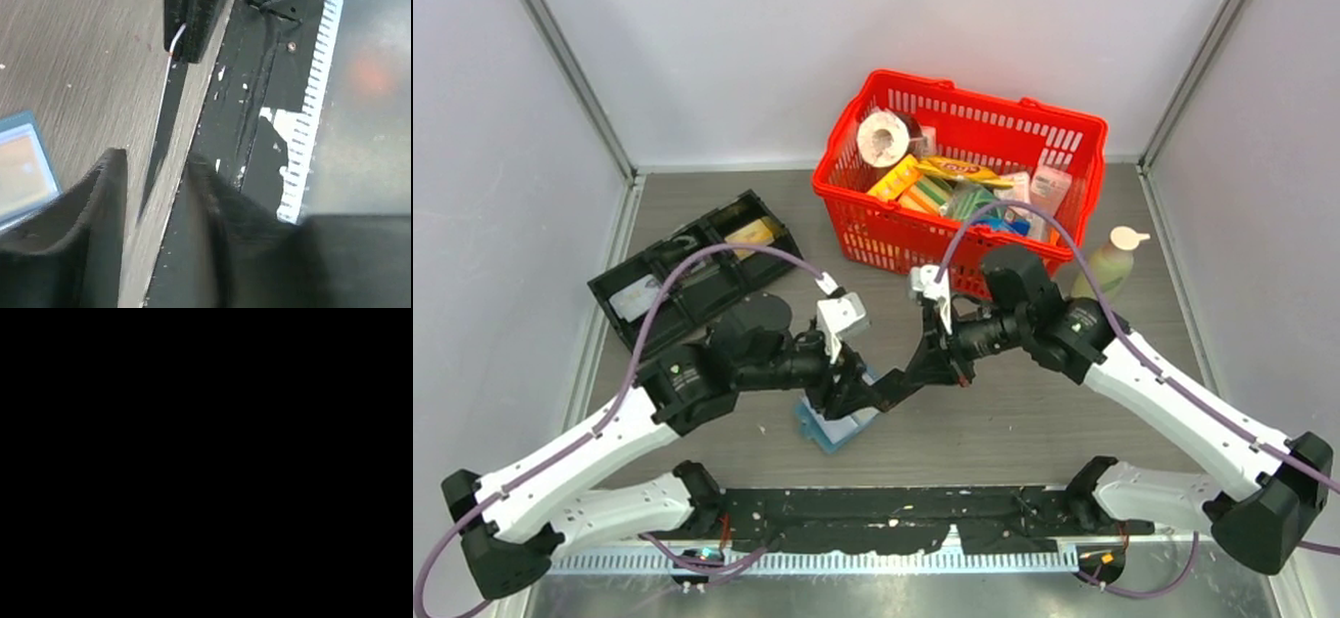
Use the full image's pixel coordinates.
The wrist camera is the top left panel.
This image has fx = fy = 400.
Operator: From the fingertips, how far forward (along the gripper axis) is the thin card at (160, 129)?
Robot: About 15.0 centimeters.
